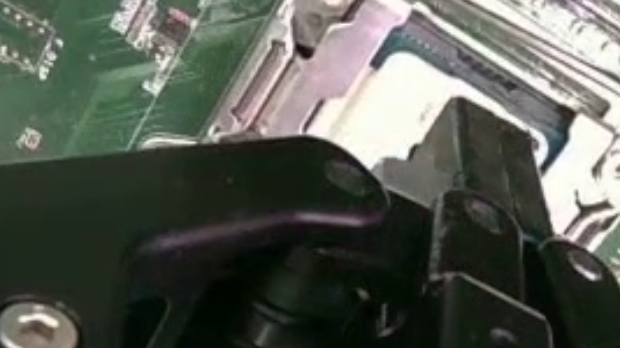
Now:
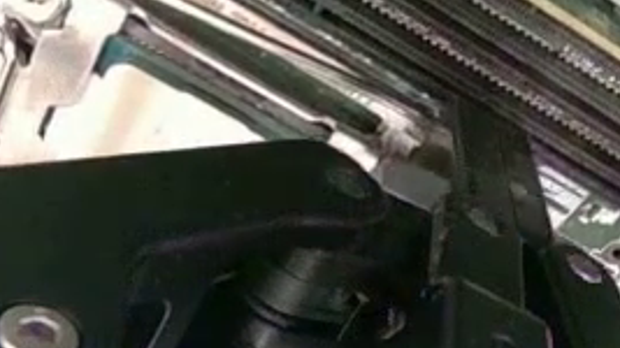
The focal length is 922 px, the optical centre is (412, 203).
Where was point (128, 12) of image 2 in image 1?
[412, 7]
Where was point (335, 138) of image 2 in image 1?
[577, 119]
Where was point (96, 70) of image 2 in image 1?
[372, 62]
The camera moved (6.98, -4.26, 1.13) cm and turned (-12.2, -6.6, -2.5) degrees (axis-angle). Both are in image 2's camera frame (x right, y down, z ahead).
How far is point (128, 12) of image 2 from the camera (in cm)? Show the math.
Same point in image 1: (412, 7)
Lens distortion: small
Corrected for the turn = (412, 7) rotated by (12.2, 6.6, 2.5) degrees = (537, -211)
Shift in x = 537 - 128 = 409 px
Pixels from centre = 537 - 412 = 125 px
Depth = (focal length * move right - pixels from centre * move ahead) / shift = (922 * 6.98 - 125 * 1.13) / 409 = (6435.56 - 141.25) / 409 = 6294.31 / 409 = 15.4 cm
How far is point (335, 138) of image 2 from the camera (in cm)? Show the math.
Same point in image 1: (577, 119)
Lens distortion: small
Corrected for the turn = (577, 119) rotated by (12.2, 6.6, 2.5) degrees = (708, -81)
Shift in x = 708 - 335 = 373 px
Pixels from centre = 708 - 412 = 296 px
Depth = (focal length * move right - pixels from centre * move ahead) / shift = (922 * 6.98 - 296 * 1.13) / 373 = (6435.56 - 334.48) / 373 = 6101.08 / 373 = 16.4 cm
